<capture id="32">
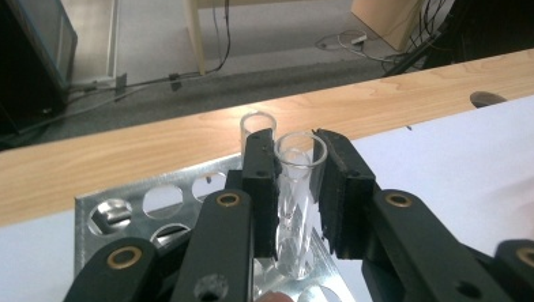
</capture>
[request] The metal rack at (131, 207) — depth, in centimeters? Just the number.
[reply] 13.8
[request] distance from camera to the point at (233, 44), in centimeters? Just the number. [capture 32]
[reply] 174.3
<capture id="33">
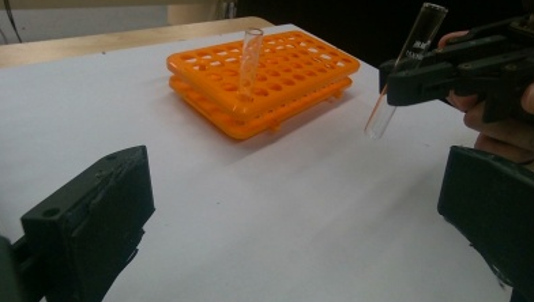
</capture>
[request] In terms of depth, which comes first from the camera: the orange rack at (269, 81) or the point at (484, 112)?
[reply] point at (484, 112)
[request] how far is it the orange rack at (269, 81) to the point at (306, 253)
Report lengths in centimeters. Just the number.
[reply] 18.3
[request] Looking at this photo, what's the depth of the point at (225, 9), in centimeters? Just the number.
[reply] 183.4
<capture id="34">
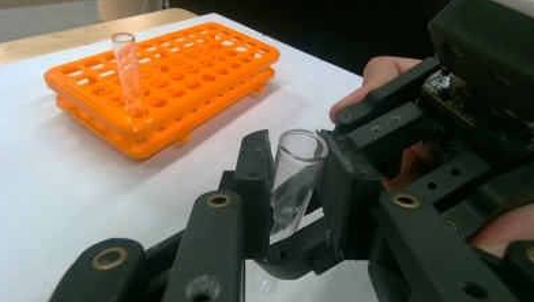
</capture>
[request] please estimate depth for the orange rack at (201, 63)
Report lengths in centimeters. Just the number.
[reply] 33.5
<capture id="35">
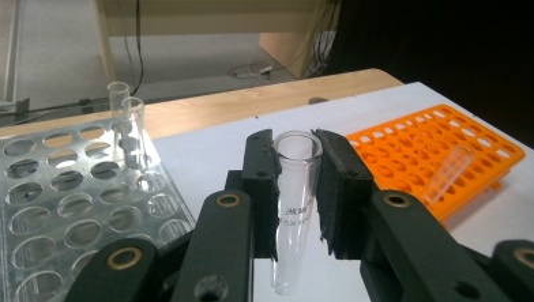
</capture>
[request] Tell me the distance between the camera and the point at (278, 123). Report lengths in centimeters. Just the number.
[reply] 41.8
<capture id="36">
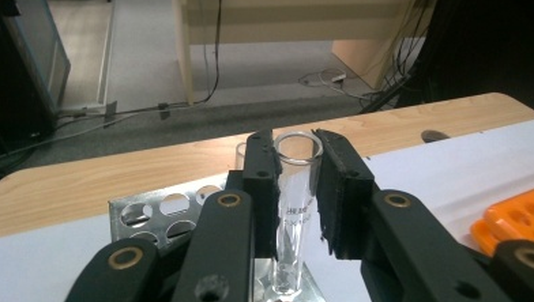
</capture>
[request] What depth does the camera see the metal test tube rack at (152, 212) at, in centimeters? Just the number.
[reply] 18.6
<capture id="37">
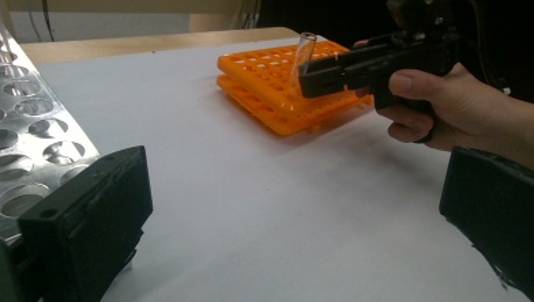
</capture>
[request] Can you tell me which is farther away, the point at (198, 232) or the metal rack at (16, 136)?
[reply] point at (198, 232)
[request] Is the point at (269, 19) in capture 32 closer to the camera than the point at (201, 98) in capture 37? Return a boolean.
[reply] false
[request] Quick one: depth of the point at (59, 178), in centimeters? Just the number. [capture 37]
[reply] 14.2
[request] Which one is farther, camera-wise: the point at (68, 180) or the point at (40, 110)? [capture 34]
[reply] point at (40, 110)
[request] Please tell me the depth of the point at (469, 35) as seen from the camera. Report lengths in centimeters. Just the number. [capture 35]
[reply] 104.7
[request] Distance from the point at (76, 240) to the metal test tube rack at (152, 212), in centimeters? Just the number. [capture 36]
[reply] 11.2
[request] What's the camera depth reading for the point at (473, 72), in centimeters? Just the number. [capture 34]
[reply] 10.2
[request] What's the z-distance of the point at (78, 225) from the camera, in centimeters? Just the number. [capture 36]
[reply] 25.5
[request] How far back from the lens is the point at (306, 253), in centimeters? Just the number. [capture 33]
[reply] 22.9
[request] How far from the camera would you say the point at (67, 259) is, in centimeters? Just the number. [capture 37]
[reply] 5.7
